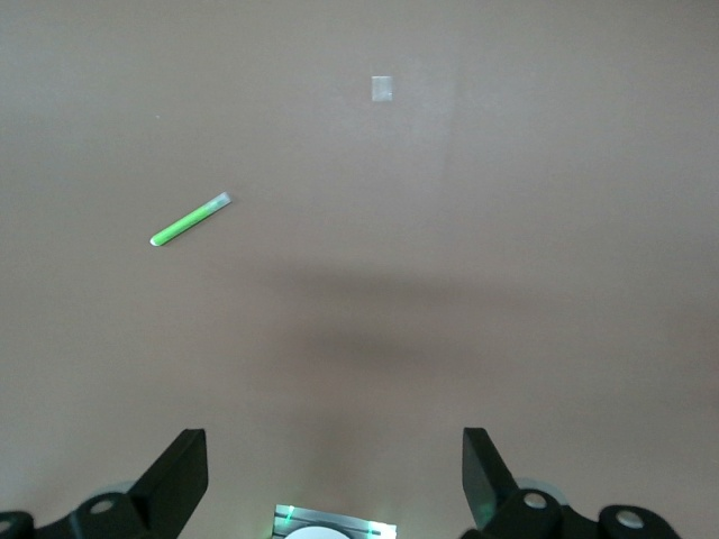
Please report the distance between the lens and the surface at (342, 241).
About 592 millimeters
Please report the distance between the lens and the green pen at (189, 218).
About 601 millimeters
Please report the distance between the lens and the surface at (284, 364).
About 643 millimeters
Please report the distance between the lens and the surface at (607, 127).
About 523 millimeters
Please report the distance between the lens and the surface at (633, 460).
About 616 millimeters
